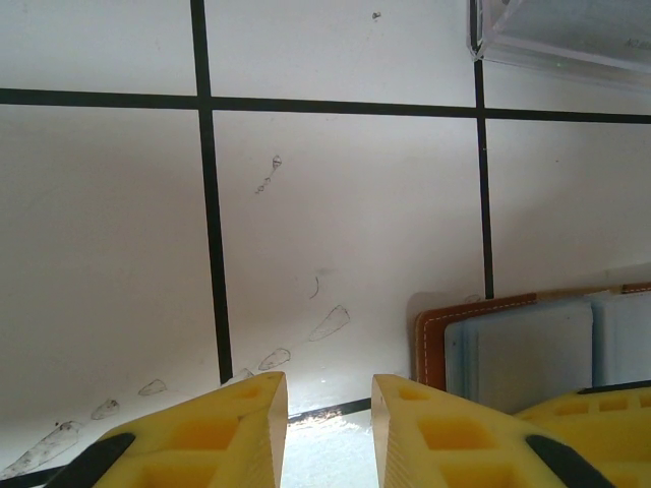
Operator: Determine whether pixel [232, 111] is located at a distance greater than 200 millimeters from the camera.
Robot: No.
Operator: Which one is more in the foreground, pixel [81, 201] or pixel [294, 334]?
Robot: Pixel [81, 201] is closest.
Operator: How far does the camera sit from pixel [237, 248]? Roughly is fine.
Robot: It's 122 millimeters away.
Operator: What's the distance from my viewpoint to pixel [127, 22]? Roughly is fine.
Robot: 110 millimeters, roughly.
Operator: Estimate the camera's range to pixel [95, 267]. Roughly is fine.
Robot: Roughly 109 millimeters.
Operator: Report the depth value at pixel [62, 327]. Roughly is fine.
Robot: I'd say 107 millimeters.
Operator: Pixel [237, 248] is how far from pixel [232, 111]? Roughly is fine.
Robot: roughly 41 millimeters
